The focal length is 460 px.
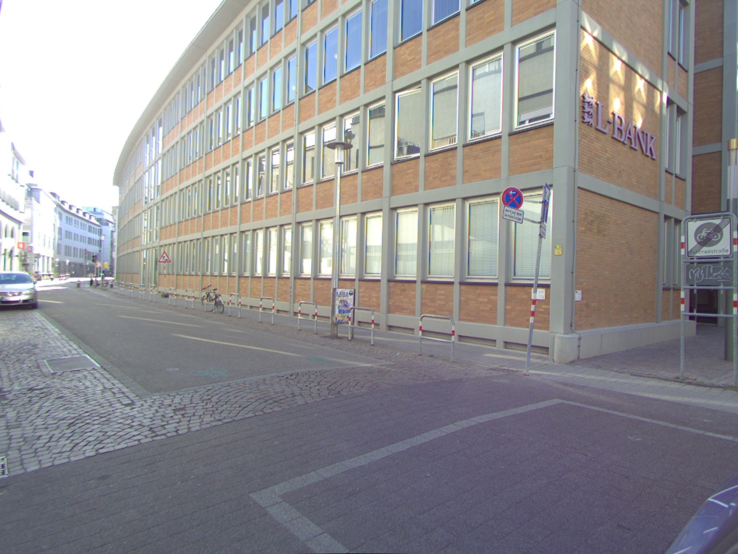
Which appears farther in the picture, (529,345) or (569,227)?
(529,345)

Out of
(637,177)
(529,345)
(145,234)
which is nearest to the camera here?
(529,345)

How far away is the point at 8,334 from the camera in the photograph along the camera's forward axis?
34.3 feet

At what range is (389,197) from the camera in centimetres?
1298

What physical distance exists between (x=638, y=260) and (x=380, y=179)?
23.1ft

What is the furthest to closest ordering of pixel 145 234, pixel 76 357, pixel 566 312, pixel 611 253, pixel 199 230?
pixel 145 234 → pixel 199 230 → pixel 611 253 → pixel 566 312 → pixel 76 357

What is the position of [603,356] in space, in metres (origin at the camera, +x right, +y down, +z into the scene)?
(4.76, 1.55, 9.49)

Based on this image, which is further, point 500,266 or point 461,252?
point 461,252

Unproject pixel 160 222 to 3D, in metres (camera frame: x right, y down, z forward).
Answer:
(-15.20, -3.82, 32.83)

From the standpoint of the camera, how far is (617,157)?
1073 cm

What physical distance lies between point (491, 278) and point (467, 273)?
0.70 meters

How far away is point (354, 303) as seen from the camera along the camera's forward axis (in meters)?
11.9

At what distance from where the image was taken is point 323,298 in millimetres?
15512

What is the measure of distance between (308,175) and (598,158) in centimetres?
985

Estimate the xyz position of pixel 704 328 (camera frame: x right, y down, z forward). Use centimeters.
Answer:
(1154, 168, 1614)

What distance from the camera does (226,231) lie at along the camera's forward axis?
72.4ft

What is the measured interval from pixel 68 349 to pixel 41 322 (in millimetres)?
5364

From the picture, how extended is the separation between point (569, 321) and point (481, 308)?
2022 mm

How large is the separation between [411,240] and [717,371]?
7068 millimetres

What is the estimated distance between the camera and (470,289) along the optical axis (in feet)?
35.9

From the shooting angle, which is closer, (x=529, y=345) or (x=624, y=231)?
(x=529, y=345)

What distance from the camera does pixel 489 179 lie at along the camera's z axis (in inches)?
415

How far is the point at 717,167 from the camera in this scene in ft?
59.8
